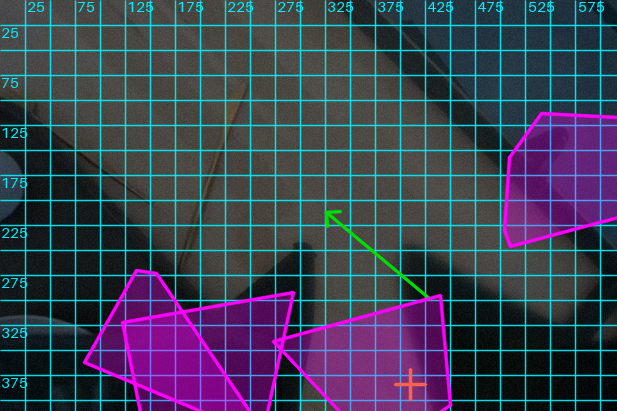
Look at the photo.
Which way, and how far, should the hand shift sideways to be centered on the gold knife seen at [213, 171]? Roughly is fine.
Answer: left: 13cm
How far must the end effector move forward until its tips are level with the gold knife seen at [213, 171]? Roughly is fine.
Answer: 29cm
